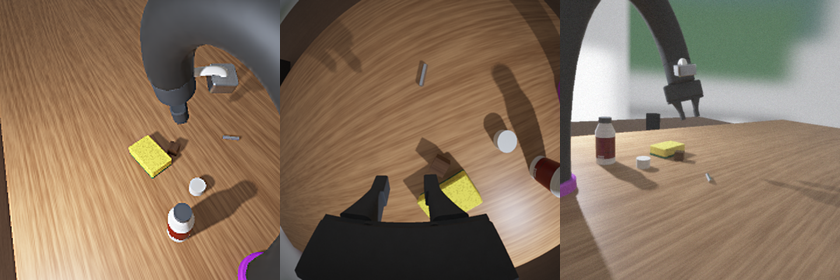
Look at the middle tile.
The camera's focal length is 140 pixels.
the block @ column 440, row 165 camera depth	20.4 centimeters.
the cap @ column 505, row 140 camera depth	18.0 centimeters.
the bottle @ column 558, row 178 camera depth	11.4 centimeters.
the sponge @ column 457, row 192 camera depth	19.8 centimeters.
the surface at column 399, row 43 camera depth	22.0 centimeters.
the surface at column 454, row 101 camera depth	21.3 centimeters.
